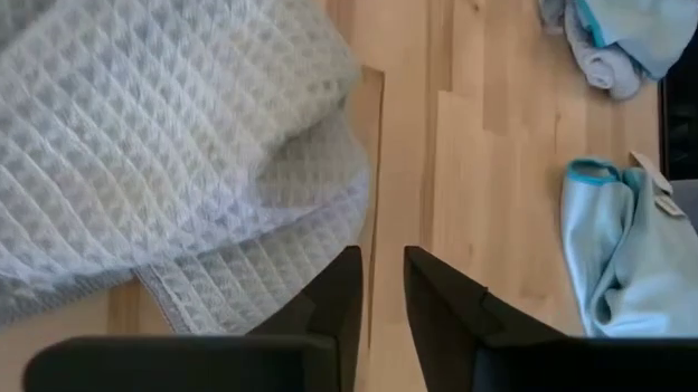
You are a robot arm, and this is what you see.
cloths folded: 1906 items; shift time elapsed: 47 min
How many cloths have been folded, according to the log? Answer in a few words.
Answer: 1906 items
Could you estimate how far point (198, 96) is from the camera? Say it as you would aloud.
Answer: twelve centimetres
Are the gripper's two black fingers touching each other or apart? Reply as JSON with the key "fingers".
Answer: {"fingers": "apart"}
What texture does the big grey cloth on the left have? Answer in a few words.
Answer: A waffle-like grid
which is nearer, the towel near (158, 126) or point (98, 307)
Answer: the towel near (158, 126)
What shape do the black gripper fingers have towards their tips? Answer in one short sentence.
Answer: They are angular and narrow towards their tips.
